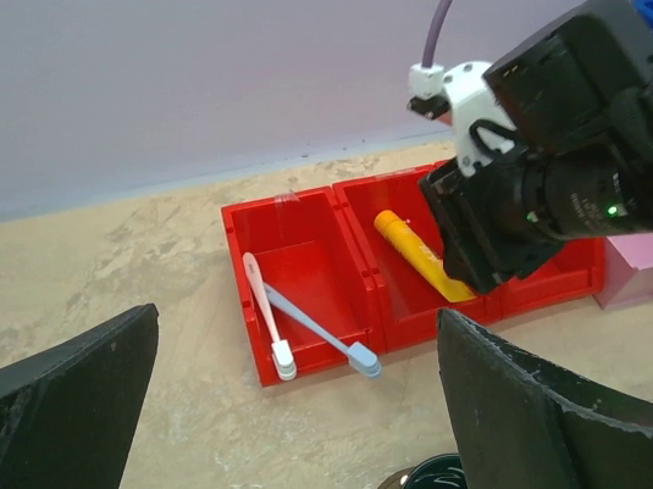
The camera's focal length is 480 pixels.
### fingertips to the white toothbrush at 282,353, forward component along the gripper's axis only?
11.8 centimetres

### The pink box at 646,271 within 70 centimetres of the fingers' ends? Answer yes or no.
yes

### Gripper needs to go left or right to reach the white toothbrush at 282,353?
left

